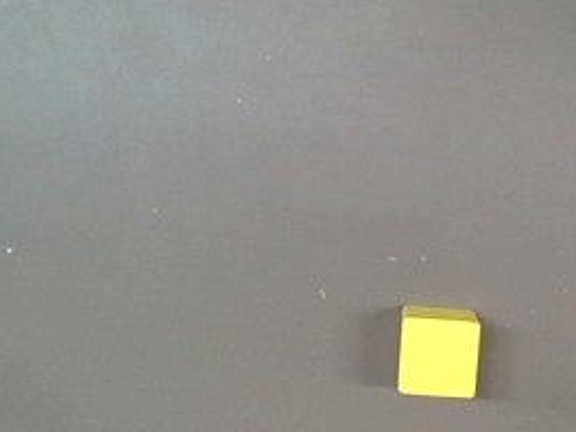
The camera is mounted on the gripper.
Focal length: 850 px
distance camera the block located at (439, 352)

53.1 centimeters

Under 30 centimeters from the camera, the spot at pixel (553, 169)? True or false?

false

How far into the scene is the spot at pixel (49, 103), counting from the camera?

61.4 centimeters

Now find how far the spot at pixel (177, 234) is from the block located at (439, 352).

20.0 centimeters

The spot at pixel (459, 428) — depth?

58.0 centimeters

How far from the camera would you say the spot at pixel (173, 319) is?

60.9 centimeters

What's the distance from my viewpoint to the spot at pixel (566, 138)?

55.6 centimeters

Guess how far the spot at pixel (25, 57) is from the lens.

61.4 centimeters

